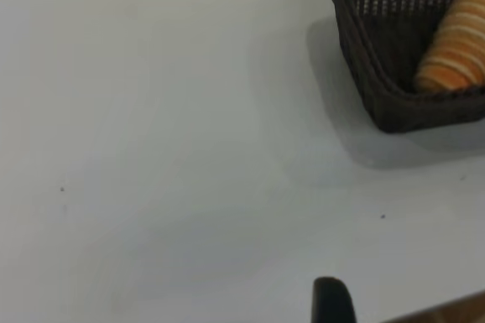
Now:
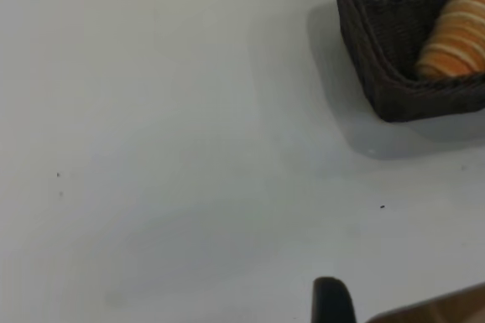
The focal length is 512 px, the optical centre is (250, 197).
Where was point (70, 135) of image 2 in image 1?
[77, 150]
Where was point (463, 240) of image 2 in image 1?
[464, 249]
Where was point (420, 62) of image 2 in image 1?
[419, 75]
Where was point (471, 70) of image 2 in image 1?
[469, 83]
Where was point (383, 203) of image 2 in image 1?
[382, 212]
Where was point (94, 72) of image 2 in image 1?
[99, 88]
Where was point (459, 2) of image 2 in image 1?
[457, 16]
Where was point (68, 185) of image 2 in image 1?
[75, 200]
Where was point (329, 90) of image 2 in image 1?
[330, 102]
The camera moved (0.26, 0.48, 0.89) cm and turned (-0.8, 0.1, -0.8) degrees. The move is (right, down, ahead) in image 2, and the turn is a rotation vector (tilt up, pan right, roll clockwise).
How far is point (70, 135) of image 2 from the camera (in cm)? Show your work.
Same point in image 1: (77, 150)
Lens distortion: small
With the camera's turn undone = (77, 150) rotated by (0.8, -0.1, 0.8) degrees = (76, 140)
Shift in x = 76 - 70 = 6 px, too small to triangulate
Depth ≈ 49.4 cm
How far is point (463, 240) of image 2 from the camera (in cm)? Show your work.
Same point in image 1: (464, 249)
Lens distortion: small
With the camera's turn undone = (464, 249) rotated by (0.8, -0.1, 0.8) degrees = (462, 245)
Shift in y = 245 - 240 = 5 px, too small to triangulate
Depth ≈ 44.8 cm
